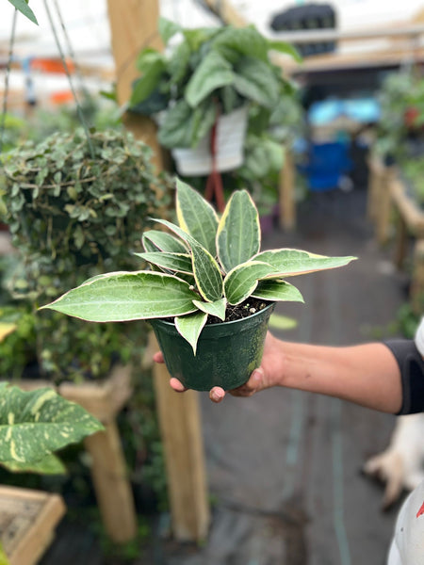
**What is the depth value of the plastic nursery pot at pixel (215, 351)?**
87.0cm

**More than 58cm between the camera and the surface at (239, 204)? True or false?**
True

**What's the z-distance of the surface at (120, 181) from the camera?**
102.1cm

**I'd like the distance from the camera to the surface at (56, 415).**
95.6cm

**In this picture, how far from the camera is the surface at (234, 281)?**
87.3cm

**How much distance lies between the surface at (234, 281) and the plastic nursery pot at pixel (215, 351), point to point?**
9.6cm

